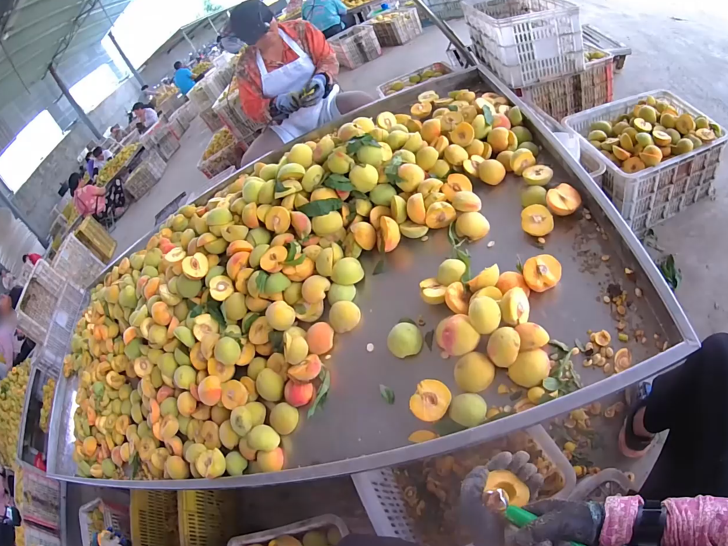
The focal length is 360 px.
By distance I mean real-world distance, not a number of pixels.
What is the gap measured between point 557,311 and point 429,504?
0.49 meters

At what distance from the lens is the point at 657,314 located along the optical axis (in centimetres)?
42.7

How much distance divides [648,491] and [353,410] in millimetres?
513

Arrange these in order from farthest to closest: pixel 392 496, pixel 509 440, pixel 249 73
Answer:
pixel 249 73 > pixel 392 496 > pixel 509 440

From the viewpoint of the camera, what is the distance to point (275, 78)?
4.318 ft

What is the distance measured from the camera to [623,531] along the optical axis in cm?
22.6

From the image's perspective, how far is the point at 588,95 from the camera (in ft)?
3.88

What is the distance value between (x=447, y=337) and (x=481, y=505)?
25.6cm

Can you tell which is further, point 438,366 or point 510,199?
point 510,199

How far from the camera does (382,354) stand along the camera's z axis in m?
0.62

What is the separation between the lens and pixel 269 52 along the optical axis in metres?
1.26

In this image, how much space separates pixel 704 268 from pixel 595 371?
0.79 metres

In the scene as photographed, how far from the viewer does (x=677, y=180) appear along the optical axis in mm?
759

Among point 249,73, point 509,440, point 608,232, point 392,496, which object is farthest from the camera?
point 249,73

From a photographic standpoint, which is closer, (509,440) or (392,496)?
(509,440)

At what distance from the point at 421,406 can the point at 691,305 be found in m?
0.88

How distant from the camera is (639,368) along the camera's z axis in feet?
1.17

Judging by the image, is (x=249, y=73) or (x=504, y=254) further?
(x=249, y=73)

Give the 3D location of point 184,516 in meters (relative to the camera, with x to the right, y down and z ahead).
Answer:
(-0.539, 0.638, 0.729)

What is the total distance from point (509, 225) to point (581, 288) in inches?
8.04

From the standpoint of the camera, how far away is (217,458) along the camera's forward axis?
1.918 ft

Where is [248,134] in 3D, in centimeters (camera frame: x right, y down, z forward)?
(-70.7, -80.4, 193.7)

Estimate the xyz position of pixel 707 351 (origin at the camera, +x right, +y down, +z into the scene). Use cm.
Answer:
(48.8, 11.3, 33.2)
